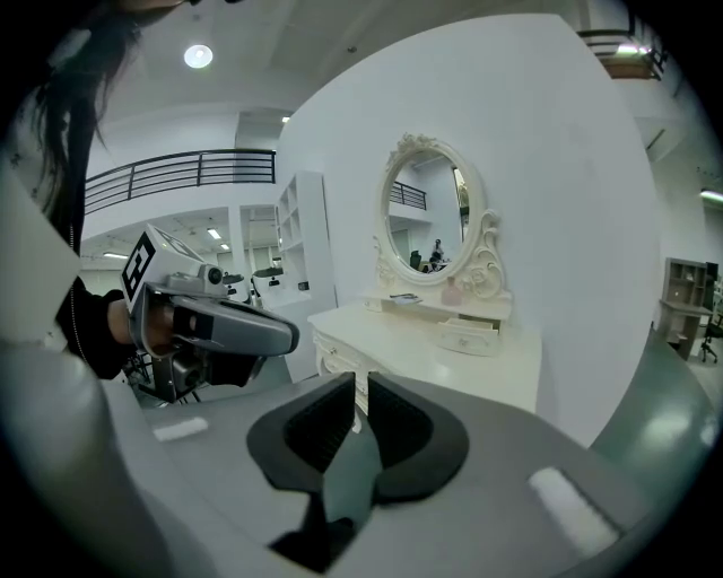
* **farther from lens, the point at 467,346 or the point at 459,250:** The point at 459,250.
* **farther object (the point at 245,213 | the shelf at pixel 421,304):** The point at 245,213.
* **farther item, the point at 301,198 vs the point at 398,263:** The point at 301,198.
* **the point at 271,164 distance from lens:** 3.036 m.
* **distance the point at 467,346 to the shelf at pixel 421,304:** 0.268 m.
